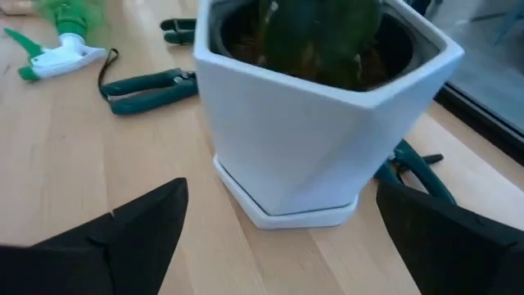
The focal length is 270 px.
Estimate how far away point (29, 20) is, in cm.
40.6
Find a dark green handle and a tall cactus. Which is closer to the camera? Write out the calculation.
Dark green handle: pixel (160, 80), depth ≈ 30.7 cm
Tall cactus: pixel (315, 32), depth ≈ 12.7 cm
Compare the depths: 12.7 < 30.7
Closer to the camera: tall cactus
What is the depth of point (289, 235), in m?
0.206
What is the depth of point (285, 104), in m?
0.112
